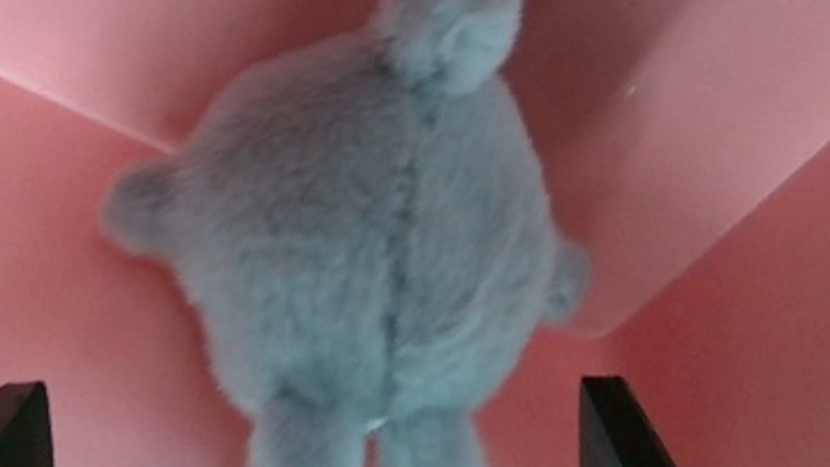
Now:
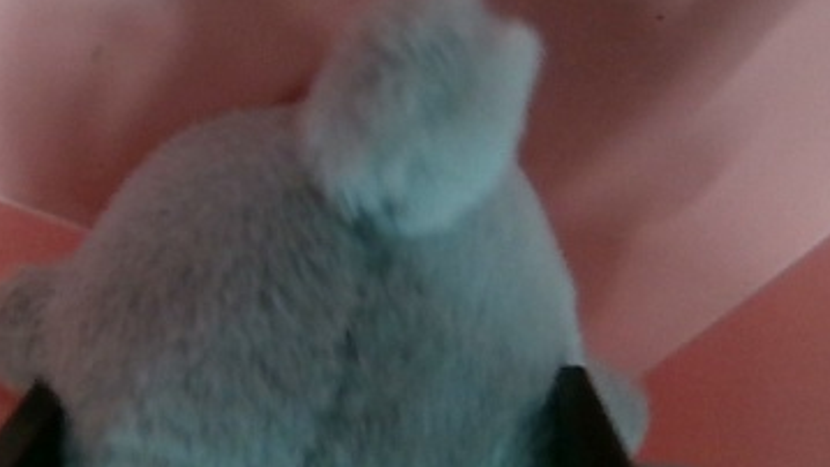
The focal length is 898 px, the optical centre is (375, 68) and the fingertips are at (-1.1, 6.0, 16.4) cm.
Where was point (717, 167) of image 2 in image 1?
[676, 124]
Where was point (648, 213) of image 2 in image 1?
[624, 162]
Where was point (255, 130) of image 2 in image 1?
[333, 44]
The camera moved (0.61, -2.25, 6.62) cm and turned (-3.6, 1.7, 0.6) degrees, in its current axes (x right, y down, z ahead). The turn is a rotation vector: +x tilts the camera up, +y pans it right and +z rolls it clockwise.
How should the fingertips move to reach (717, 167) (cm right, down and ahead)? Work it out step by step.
Match in image 1: (676, 124)
Lens distortion: small
Corrected for the turn = (676, 124) rotated by (3.6, -1.7, -0.6) degrees = (646, 64)
Parallax in y = 64 − 167 = -103 px
Pixels from centre = 64 − 68 = -4 px
Depth = (focal length × move down − pixels from centre × move ahead) ÷ parallax = (898 × (-2.25) − (-4) × 6.62) ÷ (-103) = (-2020.5 − (-26.48)) ÷ (-103) = -1994.02 ÷ (-103) = 19.4 cm
Right of the camera = (x − centre x) × depth ÷ focal length = (717 − 375) × 19.4 ÷ 898 = 7.4 cm
Down from the camera = (y − centre y) × depth ÷ focal length = (167 − 68) × 19.4 ÷ 898 = 2.1 cm
Offset = (right, down, depth) − fingertips = (7.4, 2.1, 19.4) − (-1.1, 6.0, 16.4) = (8.5, -3.9, 3.0) cm
Between the fingers? no
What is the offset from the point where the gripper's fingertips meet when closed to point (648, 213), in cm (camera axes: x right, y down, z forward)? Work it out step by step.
Match in image 1: (624, 162)
Lens distortion: small
Corrected for the turn = (624, 162) rotated by (3.6, -1.7, -0.6) degrees = (595, 102)
Parallax in y = 102 − 213 = -111 px
Pixels from centre = 102 − 68 = 34 px
Depth = (focal length × move down − pixels from centre × move ahead) ÷ parallax = (898 × (-2.25) − 34 × 6.62) ÷ (-111) = (-2020.5 − 225.08) ÷ (-111) = -2245.58 ÷ (-111) = 20.2 cm
Right of the camera = (x − centre x) × depth ÷ focal length = (648 − 375) × 20.2 ÷ 898 = 6.1 cm
Down from the camera = (y − centre y) × depth ÷ focal length = (213 − 68) × 20.2 ÷ 898 = 3.3 cm
Offset = (right, down, depth) − fingertips = (6.1, 3.3, 20.2) − (-1.1, 6.0, 16.4) = (7.2, -2.7, 3.8) cm
Between the fingers? no
